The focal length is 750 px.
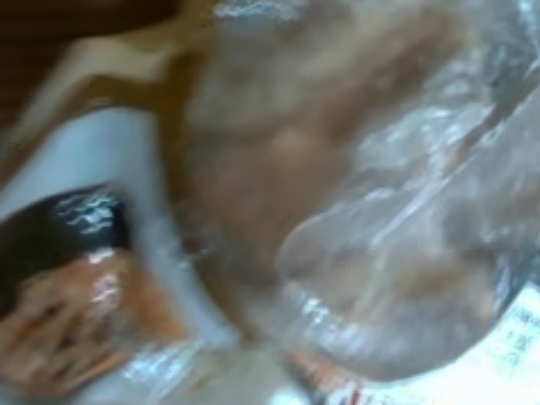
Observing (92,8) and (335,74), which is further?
(92,8)

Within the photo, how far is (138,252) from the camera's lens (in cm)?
9.8

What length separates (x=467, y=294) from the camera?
107 millimetres

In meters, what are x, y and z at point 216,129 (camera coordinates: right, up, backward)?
(-0.007, 0.009, -0.093)

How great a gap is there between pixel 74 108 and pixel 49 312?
2.9 centimetres

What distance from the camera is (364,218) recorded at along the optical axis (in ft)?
0.323

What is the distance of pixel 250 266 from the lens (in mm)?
100

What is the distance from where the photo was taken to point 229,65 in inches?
3.53

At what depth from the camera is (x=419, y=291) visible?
0.346ft

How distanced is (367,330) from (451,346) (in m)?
0.014

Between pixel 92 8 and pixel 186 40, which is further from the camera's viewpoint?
pixel 92 8

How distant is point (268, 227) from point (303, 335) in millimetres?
18

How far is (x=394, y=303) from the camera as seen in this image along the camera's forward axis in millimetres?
106

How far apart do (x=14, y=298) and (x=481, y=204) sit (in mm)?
64

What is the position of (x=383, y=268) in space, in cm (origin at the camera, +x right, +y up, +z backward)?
(1.6, -0.9, -10.3)

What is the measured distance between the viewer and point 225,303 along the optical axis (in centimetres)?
10.2

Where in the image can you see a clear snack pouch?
[502,110]

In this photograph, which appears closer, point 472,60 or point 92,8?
point 472,60
